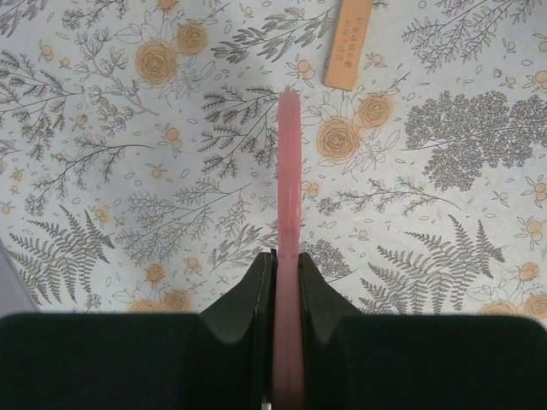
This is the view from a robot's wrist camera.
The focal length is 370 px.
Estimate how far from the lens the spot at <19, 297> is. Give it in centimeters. 42.8
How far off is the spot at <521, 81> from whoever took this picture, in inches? 11.8
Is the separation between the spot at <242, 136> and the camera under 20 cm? no
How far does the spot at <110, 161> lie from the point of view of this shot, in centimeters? 37.3
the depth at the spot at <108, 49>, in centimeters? 34.9
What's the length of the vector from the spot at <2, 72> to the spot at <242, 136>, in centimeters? 24.4
